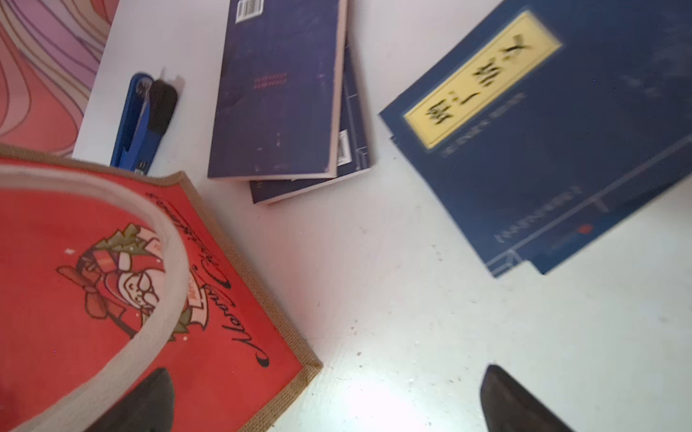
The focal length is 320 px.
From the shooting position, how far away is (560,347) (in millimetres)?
230

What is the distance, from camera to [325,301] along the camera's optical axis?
1.003 ft

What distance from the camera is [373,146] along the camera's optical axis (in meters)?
0.300

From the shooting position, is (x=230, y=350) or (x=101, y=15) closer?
(x=230, y=350)

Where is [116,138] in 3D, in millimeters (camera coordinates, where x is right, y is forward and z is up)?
(-323, 425, 102)

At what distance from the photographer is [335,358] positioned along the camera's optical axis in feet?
0.971

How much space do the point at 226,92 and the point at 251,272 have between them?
18.1 centimetres

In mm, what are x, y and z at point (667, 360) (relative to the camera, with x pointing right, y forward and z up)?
(196, 208, -82)

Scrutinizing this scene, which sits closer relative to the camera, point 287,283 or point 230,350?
point 230,350

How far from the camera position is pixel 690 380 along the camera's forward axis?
20.4 cm

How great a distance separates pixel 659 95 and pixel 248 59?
319 mm

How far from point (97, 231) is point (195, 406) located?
5.34 inches

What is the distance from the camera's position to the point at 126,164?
1.390 feet

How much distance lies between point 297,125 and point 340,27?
0.310ft

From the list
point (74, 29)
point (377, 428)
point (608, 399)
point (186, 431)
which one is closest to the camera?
point (186, 431)

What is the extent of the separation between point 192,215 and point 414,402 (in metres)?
0.260

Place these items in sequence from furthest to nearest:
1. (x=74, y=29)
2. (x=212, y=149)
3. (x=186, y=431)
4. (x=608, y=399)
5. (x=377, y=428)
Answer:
(x=74, y=29) → (x=212, y=149) → (x=377, y=428) → (x=608, y=399) → (x=186, y=431)

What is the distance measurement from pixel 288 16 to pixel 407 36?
0.118 meters

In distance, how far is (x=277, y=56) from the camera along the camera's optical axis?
30.4cm

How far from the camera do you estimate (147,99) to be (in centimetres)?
41.9

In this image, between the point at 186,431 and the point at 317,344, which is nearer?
the point at 186,431

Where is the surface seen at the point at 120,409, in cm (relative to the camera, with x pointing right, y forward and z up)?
(-5.3, 7.2, -4.2)

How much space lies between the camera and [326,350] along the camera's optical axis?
301 millimetres
